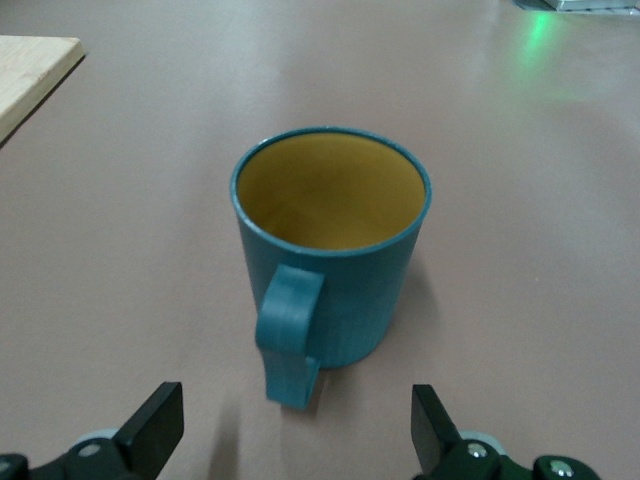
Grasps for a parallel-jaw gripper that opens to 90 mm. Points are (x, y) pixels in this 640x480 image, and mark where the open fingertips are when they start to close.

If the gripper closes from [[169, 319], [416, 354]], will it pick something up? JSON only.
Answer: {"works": false, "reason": "off_balance"}

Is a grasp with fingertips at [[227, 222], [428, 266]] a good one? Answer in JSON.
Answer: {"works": true}

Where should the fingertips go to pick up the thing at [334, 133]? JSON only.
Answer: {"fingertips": [[226, 242], [430, 233]]}

